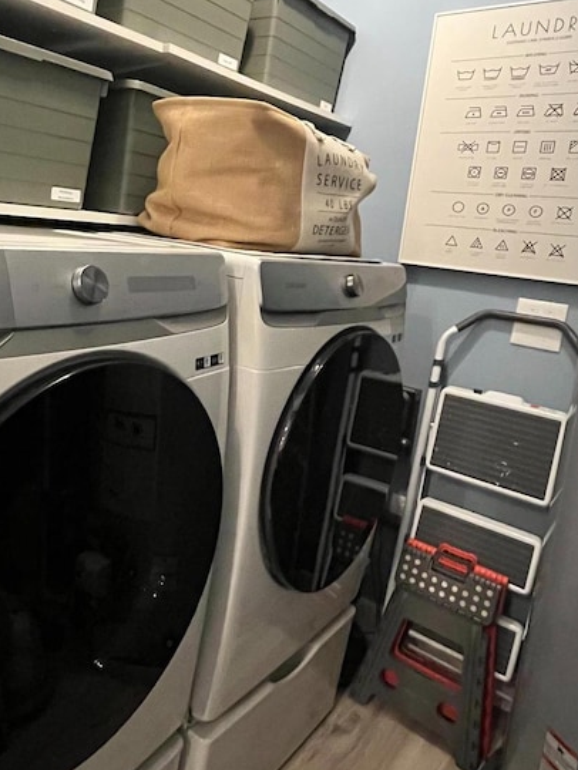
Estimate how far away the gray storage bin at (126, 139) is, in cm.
145.4
